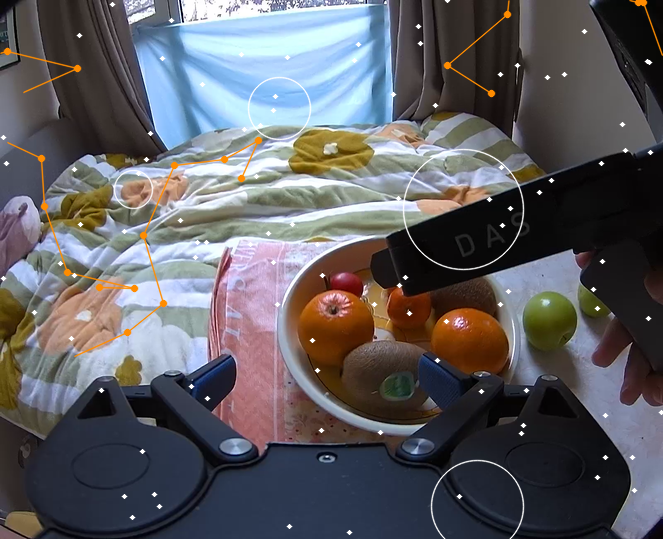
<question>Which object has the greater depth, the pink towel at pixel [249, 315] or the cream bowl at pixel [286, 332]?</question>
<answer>the pink towel</answer>
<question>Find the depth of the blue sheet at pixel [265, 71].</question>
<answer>roughly 113.2 cm</answer>
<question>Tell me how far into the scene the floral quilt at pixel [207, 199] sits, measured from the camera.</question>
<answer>roughly 80.8 cm</answer>
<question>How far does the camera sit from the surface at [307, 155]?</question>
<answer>roughly 89.3 cm</answer>
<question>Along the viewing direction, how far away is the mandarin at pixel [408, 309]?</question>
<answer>roughly 24.2 cm</answer>
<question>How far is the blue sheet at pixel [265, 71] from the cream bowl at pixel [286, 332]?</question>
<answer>roughly 138.0 cm</answer>
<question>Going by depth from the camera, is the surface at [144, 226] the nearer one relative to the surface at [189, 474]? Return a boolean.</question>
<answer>false</answer>
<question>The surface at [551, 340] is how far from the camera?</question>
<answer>roughly 21.2 cm</answer>
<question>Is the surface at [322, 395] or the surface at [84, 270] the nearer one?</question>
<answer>the surface at [322, 395]</answer>
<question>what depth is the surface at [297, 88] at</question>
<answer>roughly 120.9 cm</answer>
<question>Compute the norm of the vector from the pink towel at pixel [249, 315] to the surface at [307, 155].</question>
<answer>roughly 74.5 cm</answer>
